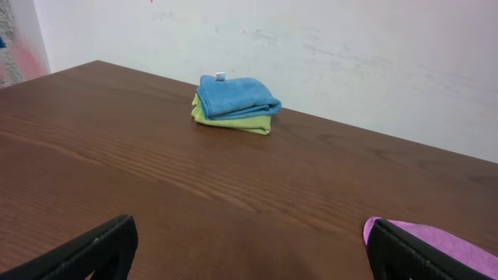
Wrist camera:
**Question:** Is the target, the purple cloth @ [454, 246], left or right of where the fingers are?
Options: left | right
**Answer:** right

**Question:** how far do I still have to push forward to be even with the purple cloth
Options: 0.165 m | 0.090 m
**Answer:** 0.165 m

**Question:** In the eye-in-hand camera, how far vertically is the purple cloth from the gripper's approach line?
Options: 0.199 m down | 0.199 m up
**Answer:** 0.199 m down

